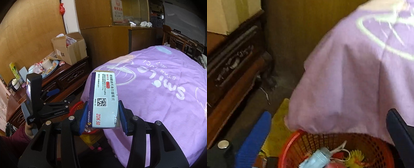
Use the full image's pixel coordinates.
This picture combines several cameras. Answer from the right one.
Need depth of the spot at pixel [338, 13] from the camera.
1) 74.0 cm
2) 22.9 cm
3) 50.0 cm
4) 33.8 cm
3)
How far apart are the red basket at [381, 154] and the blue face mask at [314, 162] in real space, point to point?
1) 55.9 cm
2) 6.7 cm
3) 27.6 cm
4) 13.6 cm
4)
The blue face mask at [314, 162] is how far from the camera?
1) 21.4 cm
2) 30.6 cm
2)
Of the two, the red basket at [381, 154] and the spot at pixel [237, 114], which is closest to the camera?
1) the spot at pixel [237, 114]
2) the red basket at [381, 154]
2)
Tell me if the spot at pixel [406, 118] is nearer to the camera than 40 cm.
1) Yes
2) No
1)
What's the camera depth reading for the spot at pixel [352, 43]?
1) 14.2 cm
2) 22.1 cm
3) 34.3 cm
2)
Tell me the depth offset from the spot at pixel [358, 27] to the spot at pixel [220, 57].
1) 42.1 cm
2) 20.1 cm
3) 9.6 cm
2)
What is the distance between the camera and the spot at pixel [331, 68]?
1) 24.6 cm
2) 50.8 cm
1)
